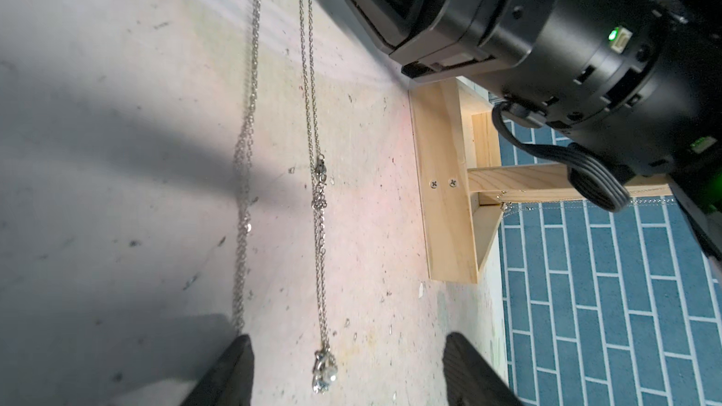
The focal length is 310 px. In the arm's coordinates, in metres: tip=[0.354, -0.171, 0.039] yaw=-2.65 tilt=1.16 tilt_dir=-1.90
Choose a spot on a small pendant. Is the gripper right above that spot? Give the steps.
Small pendant: at (326, 364)
Spot straight below the gripper: (272, 323)
Error right in the image ≈ 0.033 m
Error up in the image ≈ -0.022 m
Image right, in the arm's axes = (cos(yaw), sin(yaw)) = (cos(-2.65), sin(-2.65)) = (-0.882, -0.472)
Image up, in the arm's axes = (-sin(yaw), cos(yaw)) = (0.472, -0.882)
Move = error right × image right + error up × image up = 0.033 × (-0.882, -0.472) + (-0.022) × (0.472, -0.882) = (-0.039, 0.004) m
Goal = tip + move = (0.354, -0.171) + (-0.039, 0.004) = (0.315, -0.167) m
Distance to move = √((-0.039)² + 0.004²) = 0.039 m
Lined up (within 0.02 m)? 0.039 ≥ 0.02, so no
